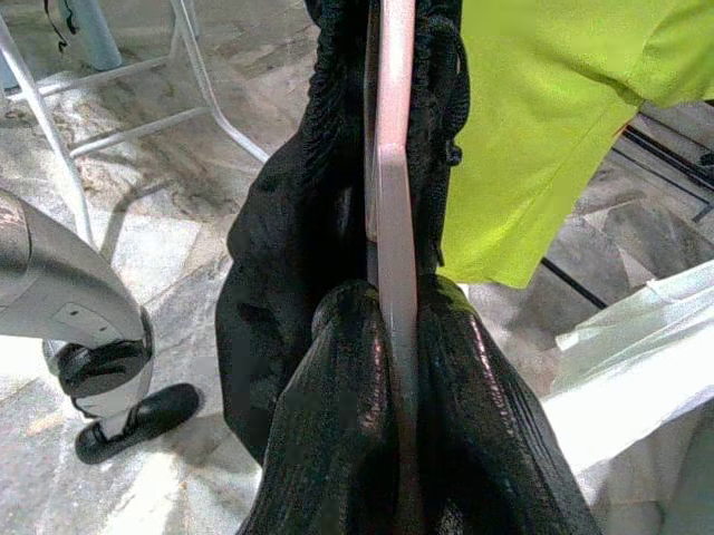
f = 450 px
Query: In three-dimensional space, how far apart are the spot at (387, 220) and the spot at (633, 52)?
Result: The distance is about 22.8 in.
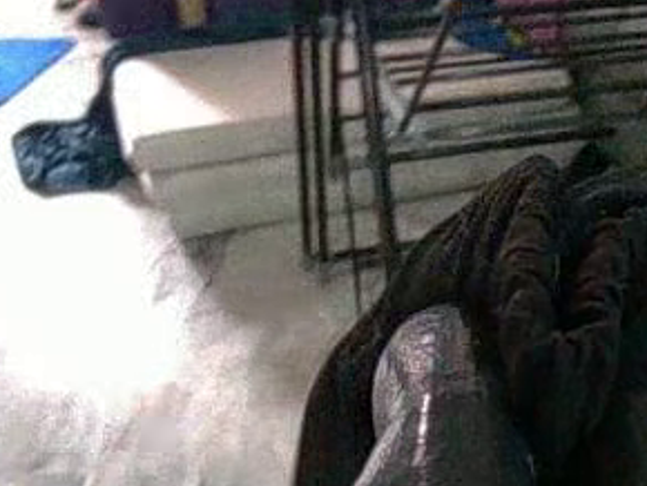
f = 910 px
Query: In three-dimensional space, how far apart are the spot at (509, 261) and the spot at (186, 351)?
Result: The distance is about 50.8 in.
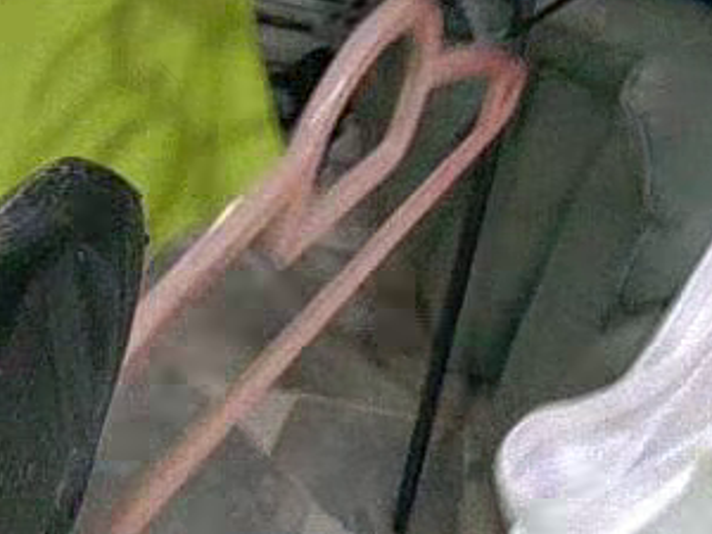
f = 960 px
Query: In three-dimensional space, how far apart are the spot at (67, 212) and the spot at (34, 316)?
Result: The distance is about 0.5 in.
